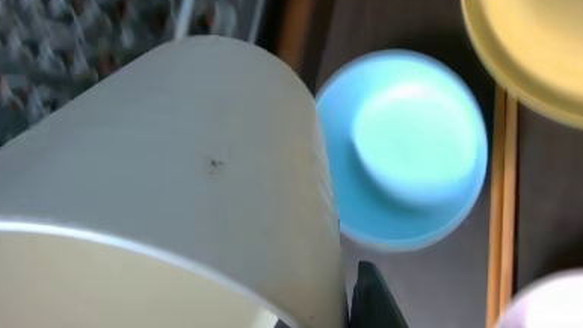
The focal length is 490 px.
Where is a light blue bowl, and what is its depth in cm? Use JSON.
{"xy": [402, 120], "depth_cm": 34.4}
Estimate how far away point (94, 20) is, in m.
0.470
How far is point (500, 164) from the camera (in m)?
0.320
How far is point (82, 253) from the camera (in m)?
0.114
